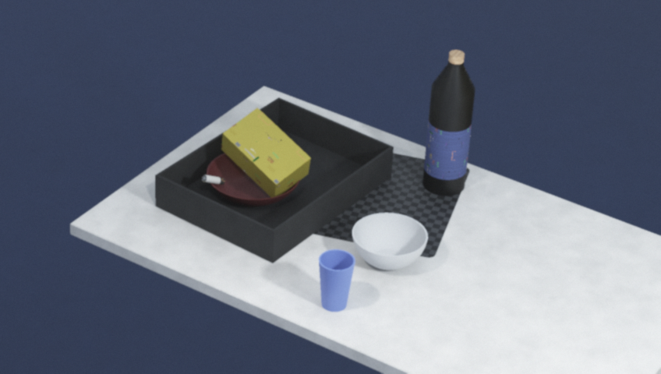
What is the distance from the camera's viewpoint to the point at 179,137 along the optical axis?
5626 mm

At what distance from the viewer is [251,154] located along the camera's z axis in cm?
362.5

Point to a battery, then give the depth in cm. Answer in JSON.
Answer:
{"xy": [213, 179], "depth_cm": 364.2}

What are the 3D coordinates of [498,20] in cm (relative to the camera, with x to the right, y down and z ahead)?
(58.8, -58.2, 636.6)

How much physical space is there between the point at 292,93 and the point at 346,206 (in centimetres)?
223.4

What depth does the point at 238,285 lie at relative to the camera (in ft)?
11.33

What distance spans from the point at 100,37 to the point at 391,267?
287.2 cm

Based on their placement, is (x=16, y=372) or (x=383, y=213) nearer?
(x=383, y=213)

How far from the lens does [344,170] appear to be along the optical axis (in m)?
3.80

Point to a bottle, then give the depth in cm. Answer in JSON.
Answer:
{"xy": [449, 128], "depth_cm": 365.1}

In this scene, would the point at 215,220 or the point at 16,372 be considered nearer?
the point at 215,220

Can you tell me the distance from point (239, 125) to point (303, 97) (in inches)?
87.11

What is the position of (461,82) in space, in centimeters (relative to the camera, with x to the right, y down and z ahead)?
(25.9, -20.8, 361.1)

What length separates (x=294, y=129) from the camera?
389.5 centimetres

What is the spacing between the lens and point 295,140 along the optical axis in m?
3.88

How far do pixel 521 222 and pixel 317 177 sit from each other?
1.418 ft

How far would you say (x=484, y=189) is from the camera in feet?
12.37

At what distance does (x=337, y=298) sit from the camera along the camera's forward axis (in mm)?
3377

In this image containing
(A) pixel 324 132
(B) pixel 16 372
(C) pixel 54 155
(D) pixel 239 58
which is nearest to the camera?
(A) pixel 324 132
